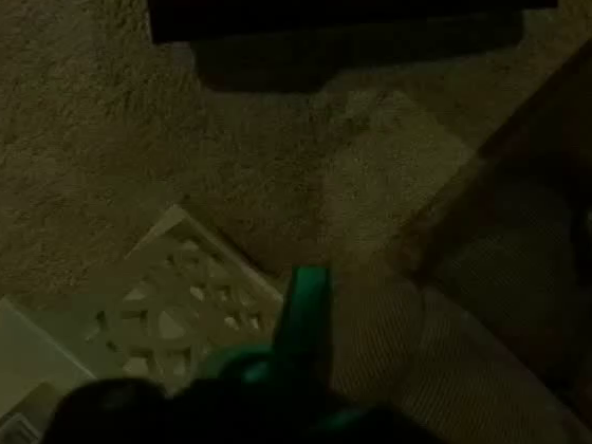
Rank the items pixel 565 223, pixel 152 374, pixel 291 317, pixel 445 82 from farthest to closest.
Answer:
1. pixel 445 82
2. pixel 565 223
3. pixel 152 374
4. pixel 291 317

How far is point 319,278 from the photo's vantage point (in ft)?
0.500

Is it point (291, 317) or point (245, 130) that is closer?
point (291, 317)

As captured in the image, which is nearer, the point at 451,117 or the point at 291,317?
the point at 291,317

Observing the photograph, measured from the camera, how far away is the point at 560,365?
3.010 ft

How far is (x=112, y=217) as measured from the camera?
4.525 feet

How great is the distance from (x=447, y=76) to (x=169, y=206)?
510 millimetres

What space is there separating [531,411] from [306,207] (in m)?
0.594

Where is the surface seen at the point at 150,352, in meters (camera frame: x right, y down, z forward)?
(-0.136, 0.125, 0.769)

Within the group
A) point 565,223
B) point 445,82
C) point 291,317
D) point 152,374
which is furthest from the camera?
point 445,82

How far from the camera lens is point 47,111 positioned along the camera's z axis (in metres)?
1.355

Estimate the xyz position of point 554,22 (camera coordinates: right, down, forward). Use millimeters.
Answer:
(438, -339, 1268)

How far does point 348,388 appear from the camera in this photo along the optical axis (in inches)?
32.40

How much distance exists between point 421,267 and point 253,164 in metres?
0.438

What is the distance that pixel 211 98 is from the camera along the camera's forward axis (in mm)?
1333

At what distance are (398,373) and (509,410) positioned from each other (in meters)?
0.136

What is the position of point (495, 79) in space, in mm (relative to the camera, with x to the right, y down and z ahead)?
(341, -244, 1292)

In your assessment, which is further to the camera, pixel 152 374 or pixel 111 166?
pixel 111 166

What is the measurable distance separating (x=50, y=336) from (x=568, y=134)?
596mm

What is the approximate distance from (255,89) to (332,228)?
0.896ft

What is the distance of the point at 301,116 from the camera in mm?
1328

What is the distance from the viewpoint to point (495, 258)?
91.8 cm

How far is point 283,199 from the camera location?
1356mm
